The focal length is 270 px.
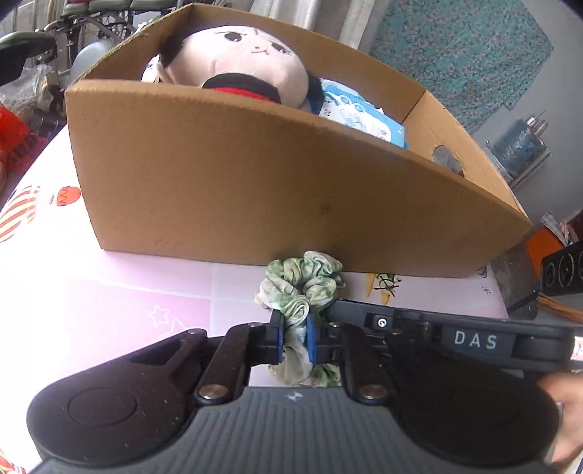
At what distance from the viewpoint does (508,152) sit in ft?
4.724

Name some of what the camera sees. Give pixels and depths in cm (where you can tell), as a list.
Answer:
- plush doll [247,69]
- cardboard box [237,182]: 12.7 cm
- pink table cover [127,291]: 15.9 cm

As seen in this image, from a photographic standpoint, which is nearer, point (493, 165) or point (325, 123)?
point (325, 123)

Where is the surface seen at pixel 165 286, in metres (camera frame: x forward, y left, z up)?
(0.171, 0.088, -0.028)

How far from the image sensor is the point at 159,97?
82 millimetres

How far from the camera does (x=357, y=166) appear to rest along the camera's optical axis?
12.4 cm

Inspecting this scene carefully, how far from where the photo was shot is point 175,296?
169mm

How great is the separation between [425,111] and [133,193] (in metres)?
0.416

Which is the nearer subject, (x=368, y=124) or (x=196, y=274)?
(x=196, y=274)

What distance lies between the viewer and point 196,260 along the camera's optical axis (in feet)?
0.611

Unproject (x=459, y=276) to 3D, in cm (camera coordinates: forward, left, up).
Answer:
(28.6, -20.1, -3.7)

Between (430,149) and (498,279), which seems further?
(498,279)

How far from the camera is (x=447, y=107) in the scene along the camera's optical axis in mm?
1467

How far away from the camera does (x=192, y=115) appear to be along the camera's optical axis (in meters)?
0.091

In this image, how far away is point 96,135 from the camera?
8.8 centimetres

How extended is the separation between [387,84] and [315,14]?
57.1cm

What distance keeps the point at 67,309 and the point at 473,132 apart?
2240 millimetres

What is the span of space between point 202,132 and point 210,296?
0.113 meters
